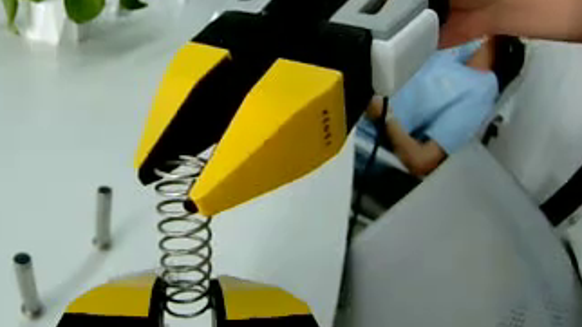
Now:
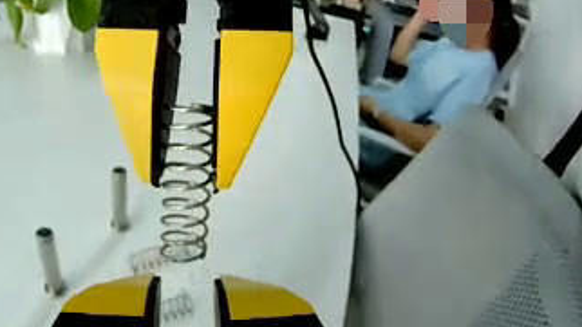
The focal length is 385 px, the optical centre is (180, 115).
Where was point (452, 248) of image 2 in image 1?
[443, 292]
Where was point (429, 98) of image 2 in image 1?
[428, 111]
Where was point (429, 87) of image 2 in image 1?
[429, 100]
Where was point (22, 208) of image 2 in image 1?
[4, 216]
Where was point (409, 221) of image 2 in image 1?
[401, 256]
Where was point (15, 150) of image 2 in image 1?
[0, 150]
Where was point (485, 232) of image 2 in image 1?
[478, 280]
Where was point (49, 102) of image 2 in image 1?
[40, 97]
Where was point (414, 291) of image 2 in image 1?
out of view
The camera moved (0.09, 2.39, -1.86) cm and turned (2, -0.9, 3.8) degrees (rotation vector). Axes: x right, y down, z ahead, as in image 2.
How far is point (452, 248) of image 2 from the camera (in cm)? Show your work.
Same point in image 1: (443, 292)
Lens distortion: too large to triangulate
Depth by eye ≈ 21.8 cm
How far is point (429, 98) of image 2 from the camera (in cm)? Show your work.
Same point in image 1: (428, 111)
Lens distortion: too large to triangulate
Depth by eye ≈ 90.1 cm
